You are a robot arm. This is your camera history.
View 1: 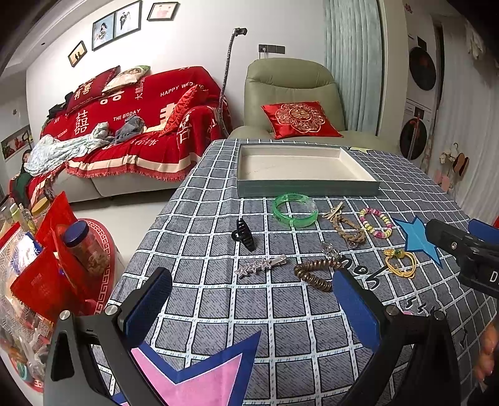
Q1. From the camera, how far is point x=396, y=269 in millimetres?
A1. 203 mm

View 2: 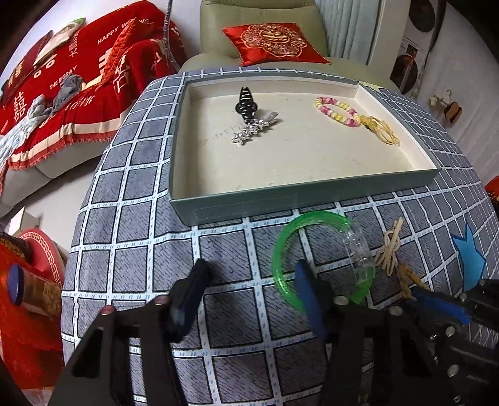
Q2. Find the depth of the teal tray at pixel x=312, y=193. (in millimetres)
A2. 134 mm

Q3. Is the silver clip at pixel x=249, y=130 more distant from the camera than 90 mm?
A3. yes

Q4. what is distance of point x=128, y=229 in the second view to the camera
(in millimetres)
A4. 141 mm

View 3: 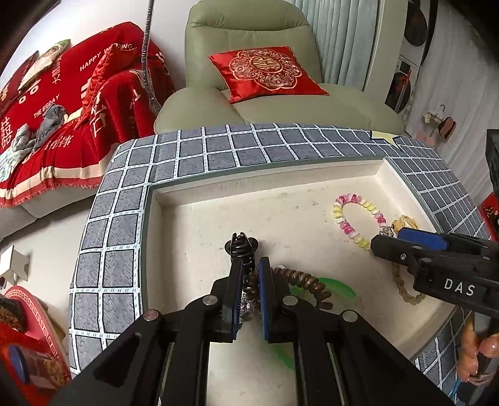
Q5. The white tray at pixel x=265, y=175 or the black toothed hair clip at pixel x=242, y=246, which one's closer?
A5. the black toothed hair clip

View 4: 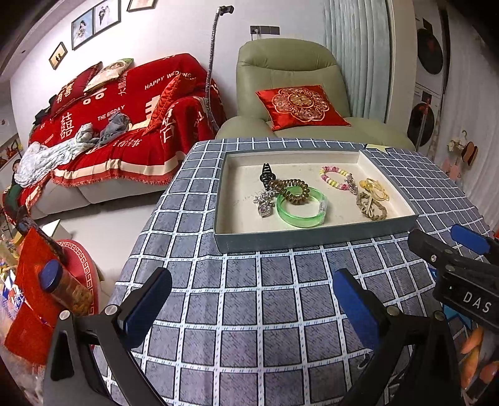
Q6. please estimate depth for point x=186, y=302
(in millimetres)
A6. 185 mm

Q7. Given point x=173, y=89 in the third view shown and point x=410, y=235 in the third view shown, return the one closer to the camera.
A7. point x=410, y=235 in the third view shown

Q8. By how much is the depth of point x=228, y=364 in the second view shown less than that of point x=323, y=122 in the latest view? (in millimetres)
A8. 747 mm

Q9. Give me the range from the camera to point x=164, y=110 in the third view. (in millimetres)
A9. 484 mm

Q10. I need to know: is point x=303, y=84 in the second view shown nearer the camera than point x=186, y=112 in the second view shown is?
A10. no

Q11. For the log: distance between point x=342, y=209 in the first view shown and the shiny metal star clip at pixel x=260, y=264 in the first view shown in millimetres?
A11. 187 mm

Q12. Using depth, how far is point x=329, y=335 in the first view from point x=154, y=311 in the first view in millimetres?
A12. 163 mm

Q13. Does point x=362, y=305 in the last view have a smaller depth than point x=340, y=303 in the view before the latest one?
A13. yes

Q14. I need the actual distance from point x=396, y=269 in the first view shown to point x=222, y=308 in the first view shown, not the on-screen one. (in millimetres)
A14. 233 mm

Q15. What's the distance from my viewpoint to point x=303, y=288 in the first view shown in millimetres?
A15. 201 mm

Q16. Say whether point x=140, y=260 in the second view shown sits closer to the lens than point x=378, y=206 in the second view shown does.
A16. yes

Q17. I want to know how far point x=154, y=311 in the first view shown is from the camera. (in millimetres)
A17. 80 mm

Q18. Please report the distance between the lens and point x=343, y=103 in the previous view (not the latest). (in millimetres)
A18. 630 mm

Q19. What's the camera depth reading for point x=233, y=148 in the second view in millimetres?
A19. 181 mm

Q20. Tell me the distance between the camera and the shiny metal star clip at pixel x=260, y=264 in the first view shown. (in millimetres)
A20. 228 mm

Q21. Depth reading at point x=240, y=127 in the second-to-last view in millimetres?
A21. 291 mm

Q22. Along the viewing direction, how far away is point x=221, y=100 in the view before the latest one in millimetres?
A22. 595 mm

